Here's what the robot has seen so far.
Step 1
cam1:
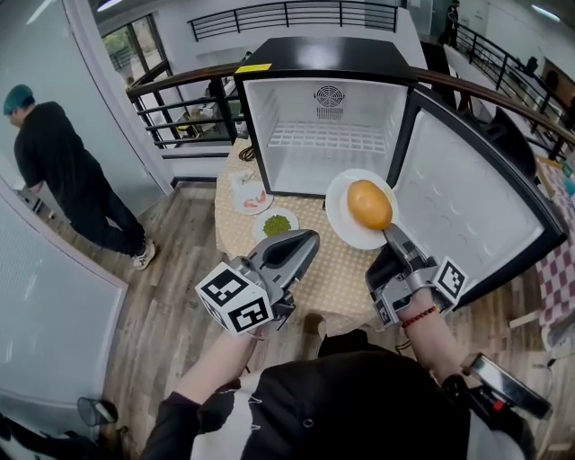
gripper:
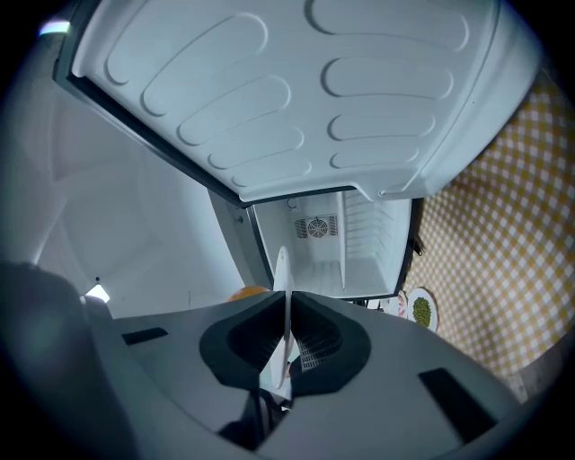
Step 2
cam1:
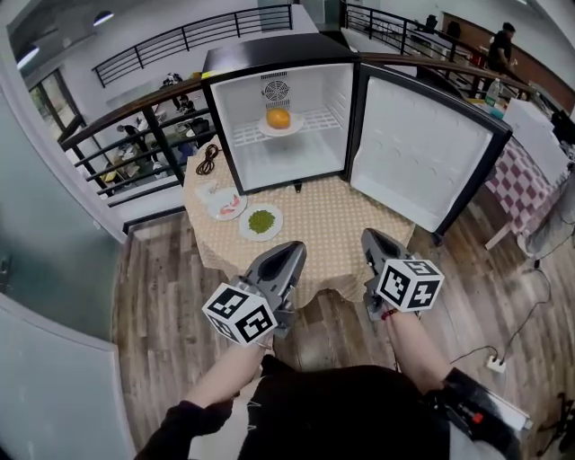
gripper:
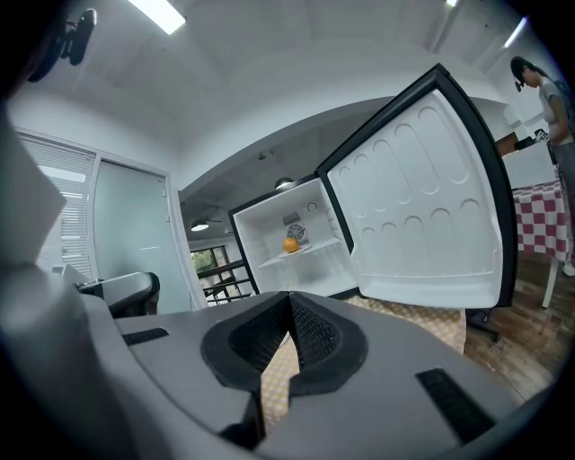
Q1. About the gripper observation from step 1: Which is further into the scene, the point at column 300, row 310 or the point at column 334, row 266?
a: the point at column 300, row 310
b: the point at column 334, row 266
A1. b: the point at column 334, row 266

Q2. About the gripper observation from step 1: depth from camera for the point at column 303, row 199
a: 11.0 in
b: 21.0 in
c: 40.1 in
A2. b: 21.0 in

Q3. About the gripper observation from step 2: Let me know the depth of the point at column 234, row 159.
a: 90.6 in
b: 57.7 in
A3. b: 57.7 in

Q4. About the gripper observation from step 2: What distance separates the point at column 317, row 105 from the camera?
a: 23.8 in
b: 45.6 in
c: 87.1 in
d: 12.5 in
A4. b: 45.6 in

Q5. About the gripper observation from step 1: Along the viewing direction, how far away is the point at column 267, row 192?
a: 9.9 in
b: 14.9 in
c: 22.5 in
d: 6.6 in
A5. a: 9.9 in

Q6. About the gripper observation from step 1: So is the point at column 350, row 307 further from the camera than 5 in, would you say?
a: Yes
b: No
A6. b: No

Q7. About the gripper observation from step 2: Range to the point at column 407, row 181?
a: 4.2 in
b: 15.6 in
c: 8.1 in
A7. c: 8.1 in

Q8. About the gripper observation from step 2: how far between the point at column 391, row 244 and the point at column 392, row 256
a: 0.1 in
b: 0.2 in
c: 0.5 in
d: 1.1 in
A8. d: 1.1 in

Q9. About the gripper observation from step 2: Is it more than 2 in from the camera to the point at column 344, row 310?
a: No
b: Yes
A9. b: Yes

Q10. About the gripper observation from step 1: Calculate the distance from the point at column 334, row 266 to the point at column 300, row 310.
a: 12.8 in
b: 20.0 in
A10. b: 20.0 in

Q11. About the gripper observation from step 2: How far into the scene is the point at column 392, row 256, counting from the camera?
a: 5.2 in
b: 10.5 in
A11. b: 10.5 in

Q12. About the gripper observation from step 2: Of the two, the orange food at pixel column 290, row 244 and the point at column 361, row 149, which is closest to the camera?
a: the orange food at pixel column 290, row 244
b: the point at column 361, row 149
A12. b: the point at column 361, row 149

